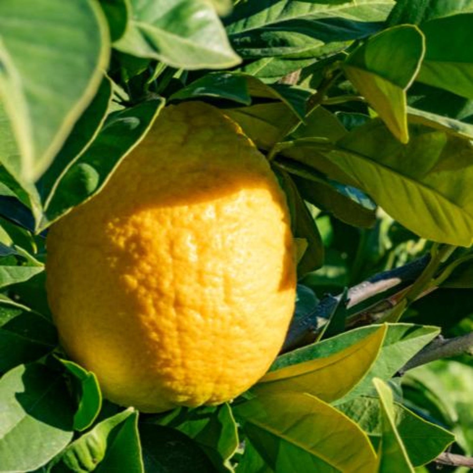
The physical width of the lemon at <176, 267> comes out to 7.8 cm.
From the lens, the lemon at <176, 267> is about 46.5 cm away.
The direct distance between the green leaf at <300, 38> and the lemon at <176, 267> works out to 9.2 cm.
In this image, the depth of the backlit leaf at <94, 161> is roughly 44.9 cm.
